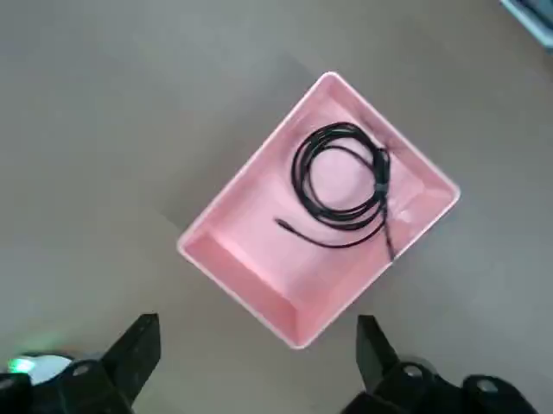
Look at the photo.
I'm aiming for the pink box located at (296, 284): left or right from here?
Answer: right
With 0.31 m more along my pointing direction, would I still be short of the pink box? Return a boolean.
Answer: true
